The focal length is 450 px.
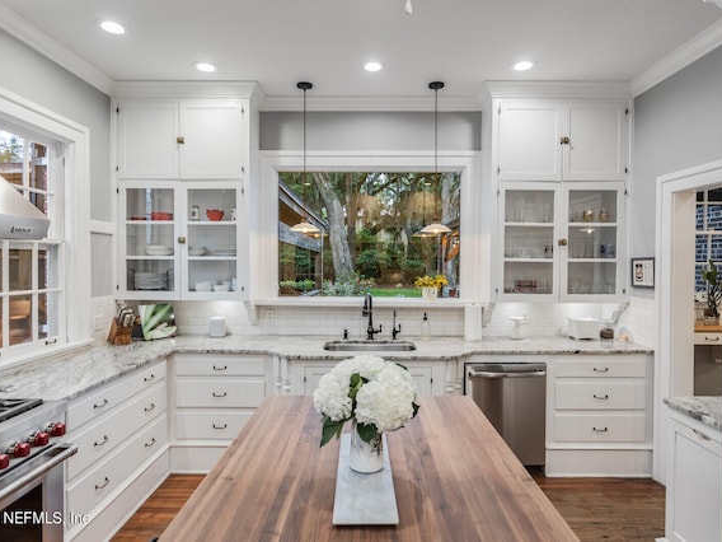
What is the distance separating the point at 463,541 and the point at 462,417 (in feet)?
3.10

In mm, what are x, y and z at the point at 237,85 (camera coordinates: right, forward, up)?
(-981, 3591, 1465)

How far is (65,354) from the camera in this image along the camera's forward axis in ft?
9.93

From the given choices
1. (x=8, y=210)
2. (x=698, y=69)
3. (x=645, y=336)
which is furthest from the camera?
(x=645, y=336)

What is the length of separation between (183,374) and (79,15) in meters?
2.39

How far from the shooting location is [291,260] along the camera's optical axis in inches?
164

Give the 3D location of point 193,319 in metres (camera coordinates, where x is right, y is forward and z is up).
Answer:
(-1.47, 3.99, -0.43)

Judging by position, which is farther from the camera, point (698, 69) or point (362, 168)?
point (362, 168)

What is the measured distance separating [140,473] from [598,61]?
4197 mm

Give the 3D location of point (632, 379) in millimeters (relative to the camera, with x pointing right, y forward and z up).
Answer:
(2023, 3386, -810)

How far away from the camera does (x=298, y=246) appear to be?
4.19m

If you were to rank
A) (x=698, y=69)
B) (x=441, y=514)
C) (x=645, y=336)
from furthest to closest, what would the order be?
(x=645, y=336) → (x=698, y=69) → (x=441, y=514)

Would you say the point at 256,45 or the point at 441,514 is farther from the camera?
the point at 256,45

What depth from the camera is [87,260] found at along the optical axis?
327 cm

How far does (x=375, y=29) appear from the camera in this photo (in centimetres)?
275

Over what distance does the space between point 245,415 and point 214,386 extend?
32 centimetres

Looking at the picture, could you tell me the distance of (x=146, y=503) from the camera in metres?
3.00

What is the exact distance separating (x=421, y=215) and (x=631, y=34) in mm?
2005

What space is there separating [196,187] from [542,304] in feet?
10.2

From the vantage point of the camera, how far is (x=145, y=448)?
3.05m

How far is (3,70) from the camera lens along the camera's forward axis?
8.33ft

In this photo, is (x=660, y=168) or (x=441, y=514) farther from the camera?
(x=660, y=168)

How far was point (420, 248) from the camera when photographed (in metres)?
4.19
